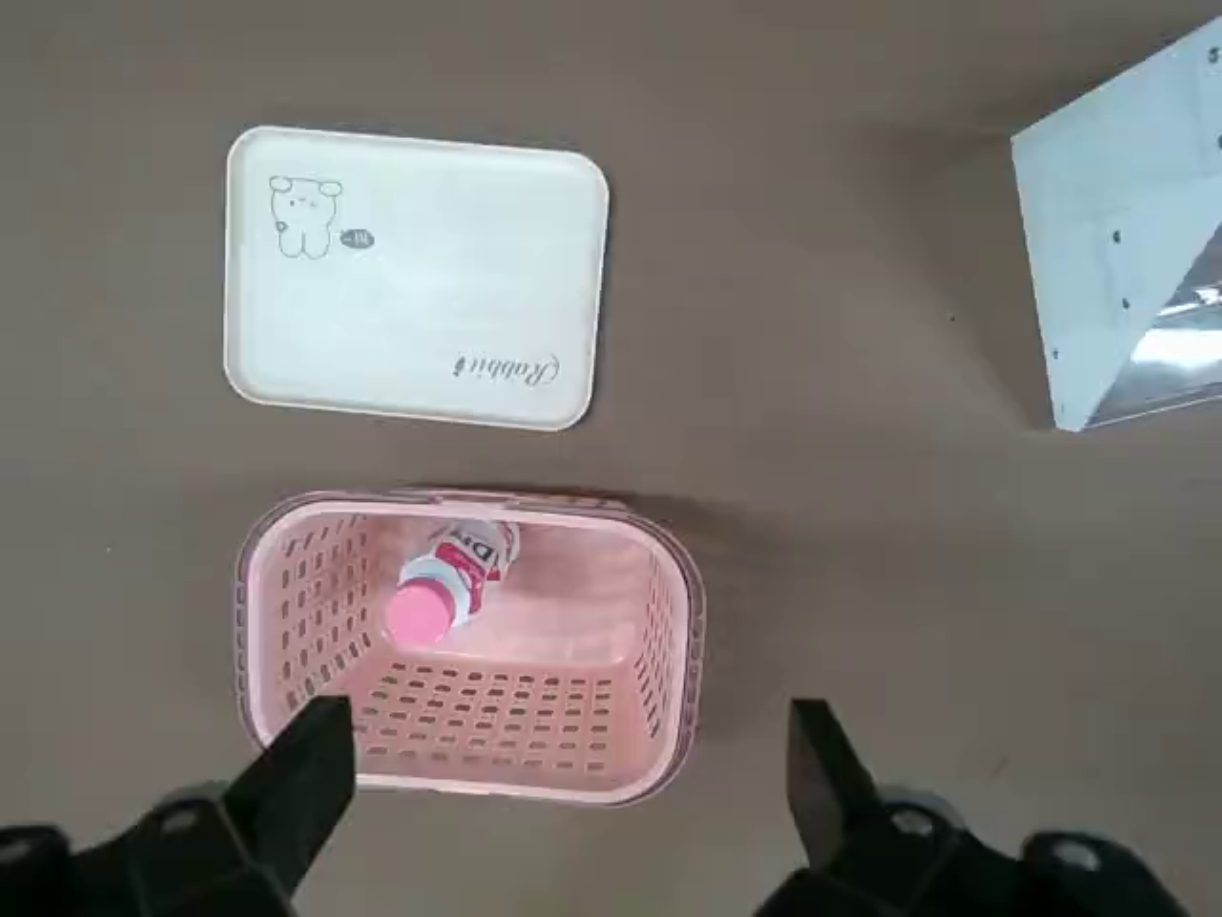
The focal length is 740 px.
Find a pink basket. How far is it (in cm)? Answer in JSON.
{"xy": [562, 696], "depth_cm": 61.7}
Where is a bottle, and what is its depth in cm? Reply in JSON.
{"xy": [468, 554], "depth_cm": 50.1}
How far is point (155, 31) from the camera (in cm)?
58.4
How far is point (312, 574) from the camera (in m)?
0.536
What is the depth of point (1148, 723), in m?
0.646
